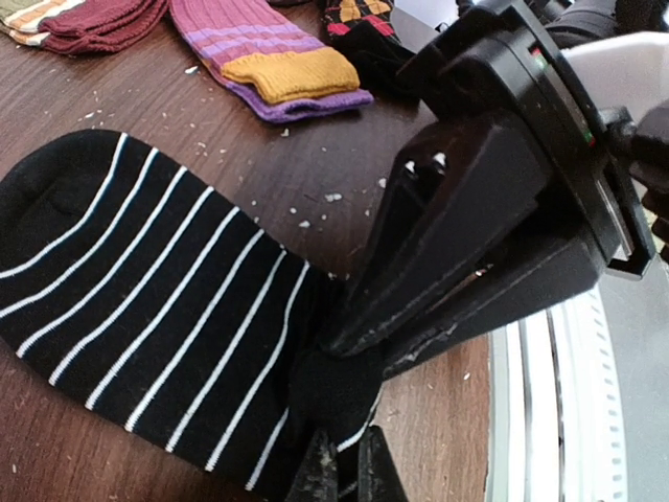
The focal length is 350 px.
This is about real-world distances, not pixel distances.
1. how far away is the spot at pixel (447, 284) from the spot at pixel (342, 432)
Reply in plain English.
It comes to 4.6 cm.
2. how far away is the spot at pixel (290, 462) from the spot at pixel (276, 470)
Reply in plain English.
It comes to 0.5 cm.
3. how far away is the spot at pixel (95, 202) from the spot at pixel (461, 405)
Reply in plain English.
It comes to 15.1 cm.
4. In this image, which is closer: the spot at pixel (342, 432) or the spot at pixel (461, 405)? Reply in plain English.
Looks like the spot at pixel (342, 432).
